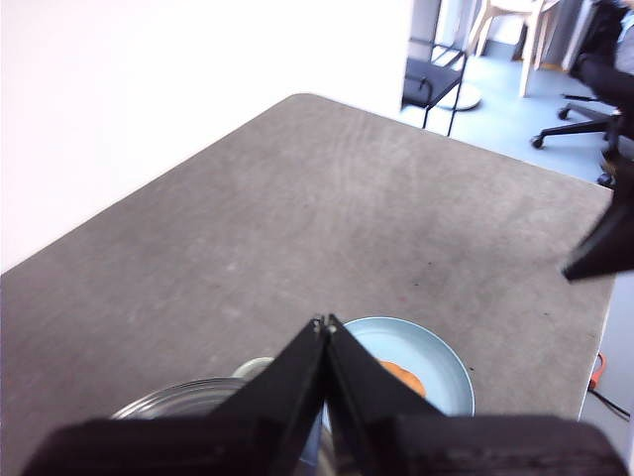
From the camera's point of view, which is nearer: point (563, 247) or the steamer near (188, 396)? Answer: the steamer near (188, 396)
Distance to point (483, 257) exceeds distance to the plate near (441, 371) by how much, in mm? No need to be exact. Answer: about 151 mm
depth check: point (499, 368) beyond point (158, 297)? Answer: nope
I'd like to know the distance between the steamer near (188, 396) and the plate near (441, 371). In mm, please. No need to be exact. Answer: about 308 mm
